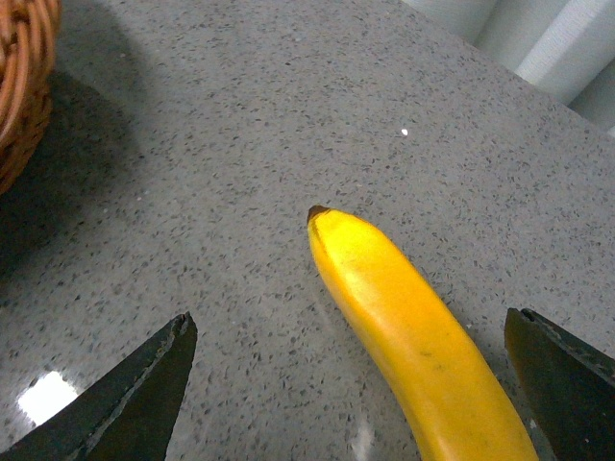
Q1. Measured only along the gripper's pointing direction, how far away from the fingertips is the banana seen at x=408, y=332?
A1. 1.1 inches

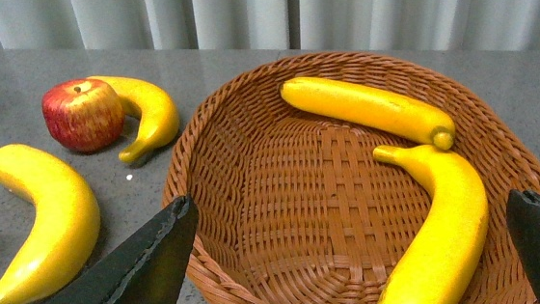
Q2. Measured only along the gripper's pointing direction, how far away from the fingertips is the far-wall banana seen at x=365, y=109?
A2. 10.1 inches

